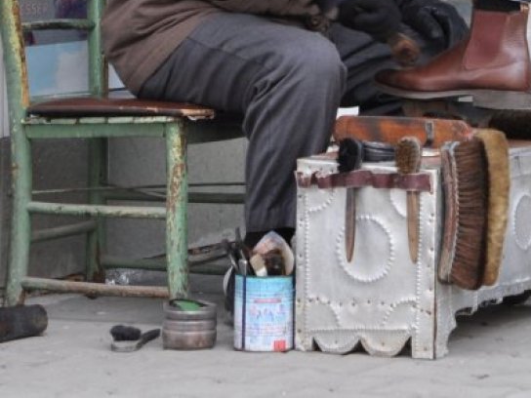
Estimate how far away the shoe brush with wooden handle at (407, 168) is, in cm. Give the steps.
Endpoints: (412, 137), (412, 262)
Real size ≈ 26.2 cm
Apparent size = 262 - 137 = 125 px
Focal length ≈ 3770 px
Depth = focal length * real size / apparent size = 3770 * 26.2 / 125 = 790.2 cm
